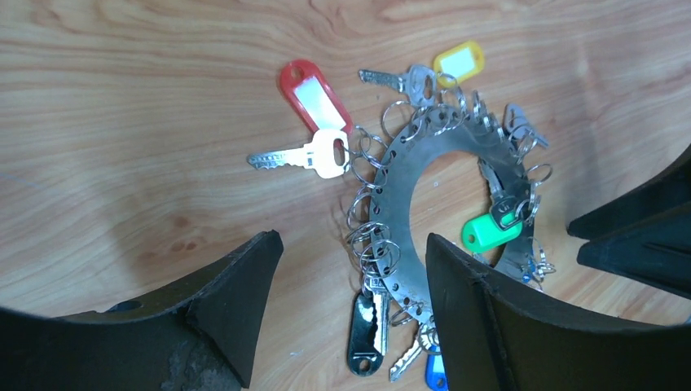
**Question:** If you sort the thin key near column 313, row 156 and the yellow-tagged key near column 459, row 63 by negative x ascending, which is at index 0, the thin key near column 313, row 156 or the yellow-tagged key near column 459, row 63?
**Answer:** the yellow-tagged key

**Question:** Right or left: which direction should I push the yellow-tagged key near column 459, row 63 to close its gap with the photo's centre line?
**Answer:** left

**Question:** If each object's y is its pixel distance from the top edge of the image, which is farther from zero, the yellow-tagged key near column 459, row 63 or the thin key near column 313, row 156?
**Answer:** the thin key

